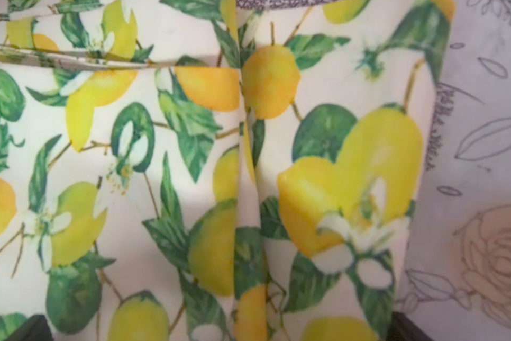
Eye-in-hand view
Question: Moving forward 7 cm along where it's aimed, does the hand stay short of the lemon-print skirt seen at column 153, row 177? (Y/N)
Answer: N

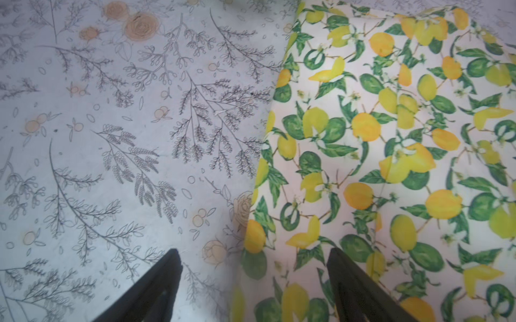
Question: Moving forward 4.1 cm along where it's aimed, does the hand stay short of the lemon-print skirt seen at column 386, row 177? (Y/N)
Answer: Y

